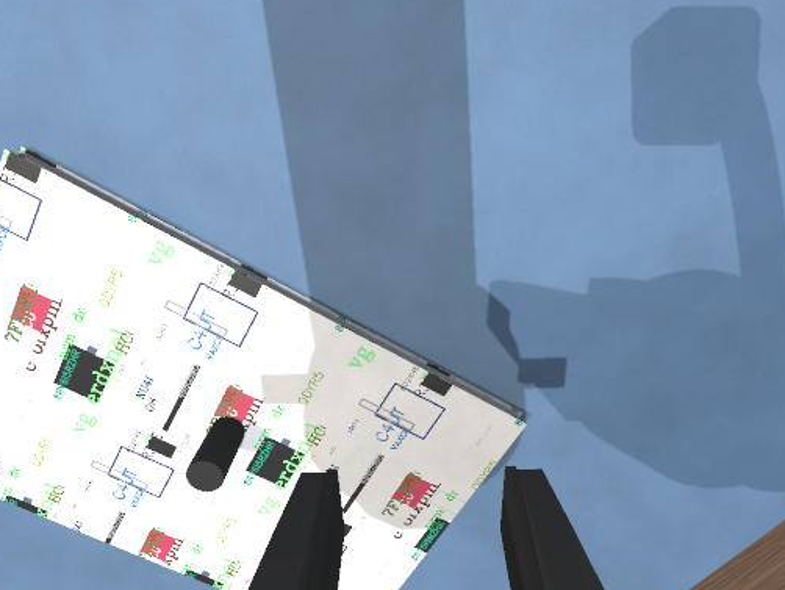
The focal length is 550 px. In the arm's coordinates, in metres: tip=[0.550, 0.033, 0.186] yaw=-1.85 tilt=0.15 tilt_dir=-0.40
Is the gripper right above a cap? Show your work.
Cap: pixel (216, 454)
Where the gripper would land: (410, 278)
Offset right in the picture ≈ -0.081 m
Offset up in the picture ≈ -0.060 m
Picture right, in the arm's axes = (cos(yaw), sin(yaw)) = (cos(-1.85), sin(-1.85)) = (-0.276, -0.961)
Picture up, in the arm's axes = (-sin(yaw), cos(yaw)) = (0.961, -0.276)
Move = offset right · picture right + offset up · picture up = -0.081 · (-0.276, -0.961) + (-0.060) · (0.961, -0.276) = (-0.035, 0.094) m
Target = tip + move = (0.550, 0.033) + (-0.035, 0.094) = (0.515, 0.127) m
Length of the move = √((-0.035)² + 0.094²) = 0.100 m
Lined up (within 0.02 m)? 0.100 ≥ 0.02, so no
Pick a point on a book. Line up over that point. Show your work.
Book: pixel (171, 349)
Where the gripper would land: (410, 278)
Offset right in the picture ≈ -0.102 m
Offset up in the picture ≈ -0.024 m
Picture right, in the arm's axes = (cos(yaw), sin(yaw)) = (cos(-1.85), sin(-1.85)) = (-0.276, -0.961)
Picture up, in the arm's axes = (-sin(yaw), cos(yaw)) = (0.961, -0.276)
Move = offset right · picture right + offset up · picture up = -0.102 · (-0.276, -0.961) + (-0.024) · (0.961, -0.276) = (0.005, 0.105) m
Target = tip + move = (0.550, 0.033) + (0.005, 0.105) = (0.555, 0.138) m
Length of the move = √(0.005² + 0.105²) = 0.105 m
Lined up before moving (within 0.02 m)? 0.105 ≥ 0.02, so no
